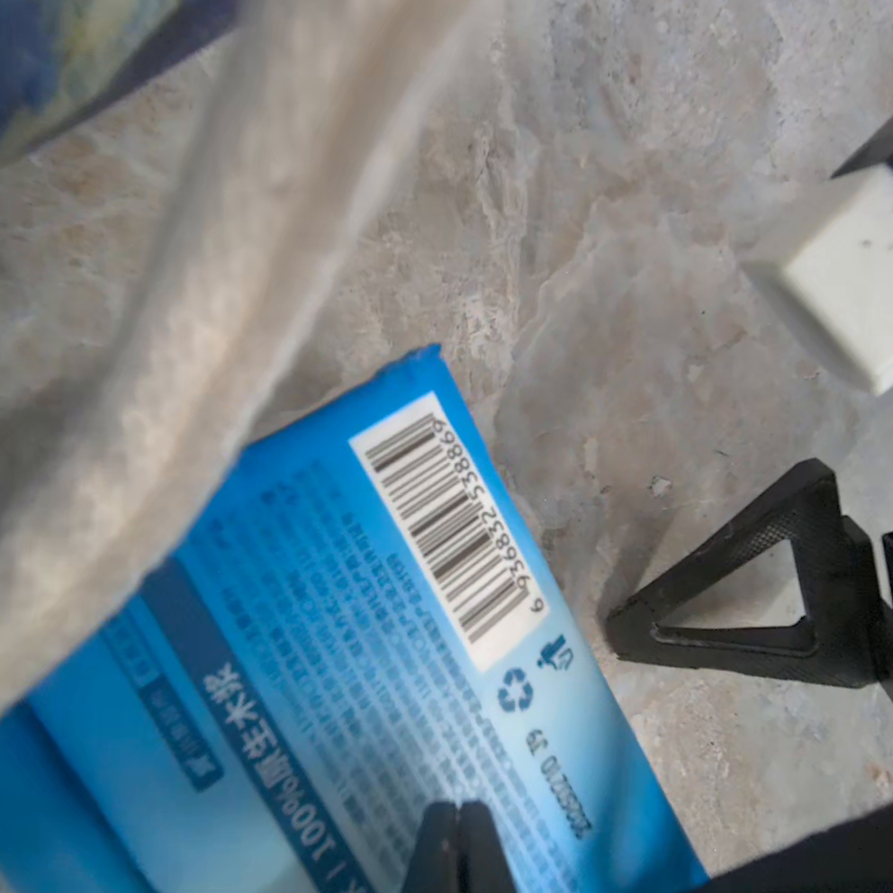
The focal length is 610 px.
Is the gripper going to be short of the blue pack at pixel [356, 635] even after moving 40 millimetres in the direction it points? no
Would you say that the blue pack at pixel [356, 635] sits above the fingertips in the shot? yes
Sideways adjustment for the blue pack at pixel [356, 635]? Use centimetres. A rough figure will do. left: 2
